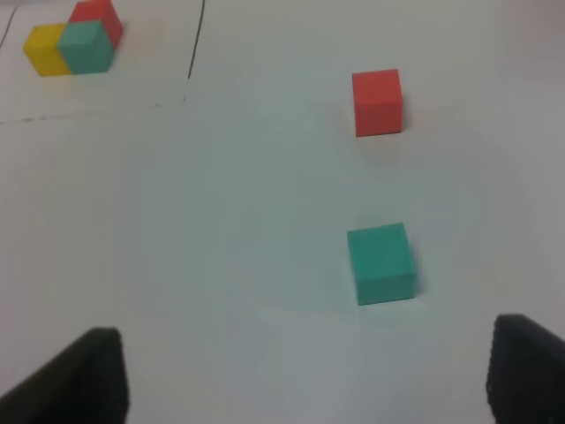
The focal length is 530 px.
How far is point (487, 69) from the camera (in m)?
0.52
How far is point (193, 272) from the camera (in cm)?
42.5
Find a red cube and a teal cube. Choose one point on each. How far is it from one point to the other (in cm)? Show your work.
Red cube: pixel (377, 101), depth ≈ 45.3 cm
Teal cube: pixel (380, 261), depth ≈ 36.6 cm
Gap in the image plane ≈ 13.0 cm
Depth gap = 45.3 - 36.6 = 8.7 cm
Straight-line distance = √(gap in the image plane² + depth gap²) = √(13.0² + 8.7²) = 15.6 cm
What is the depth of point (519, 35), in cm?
53.7
